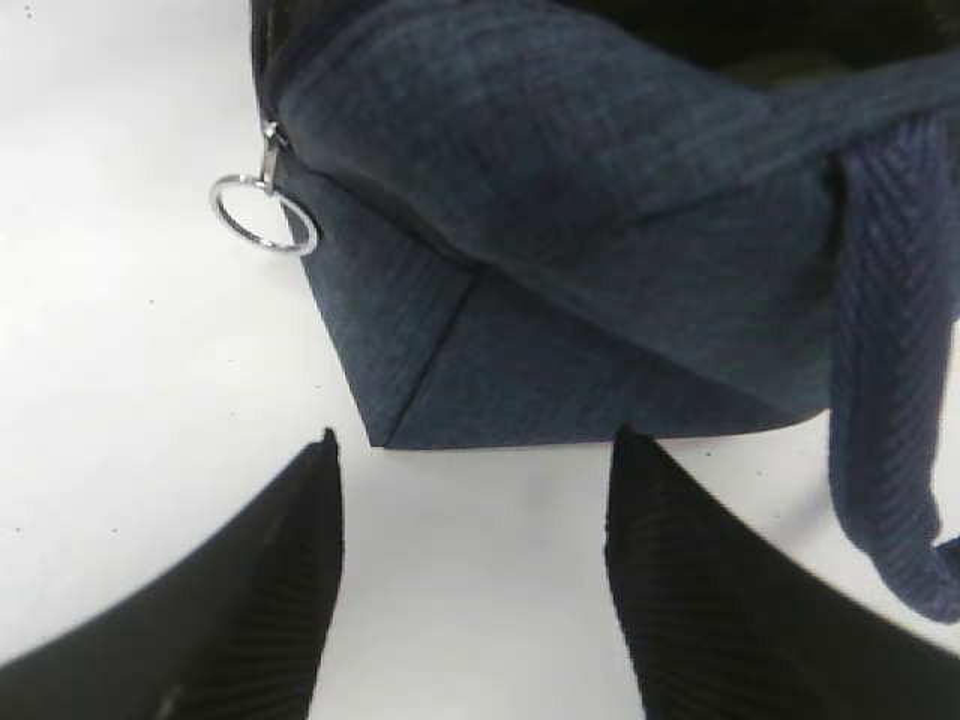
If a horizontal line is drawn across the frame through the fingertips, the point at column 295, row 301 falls above it.
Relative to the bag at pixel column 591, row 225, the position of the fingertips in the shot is lower.
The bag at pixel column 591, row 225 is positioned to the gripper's right.
